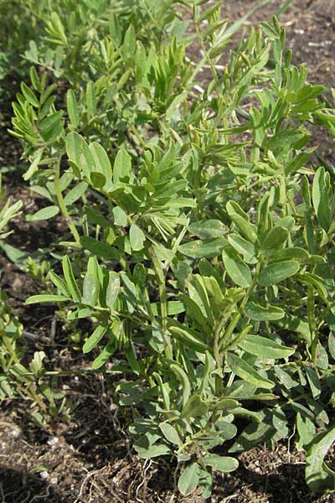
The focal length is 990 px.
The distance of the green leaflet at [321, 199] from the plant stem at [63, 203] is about 139 millimetres.
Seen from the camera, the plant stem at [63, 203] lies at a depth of 517 millimetres.
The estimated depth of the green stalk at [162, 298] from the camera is 463 millimetres.
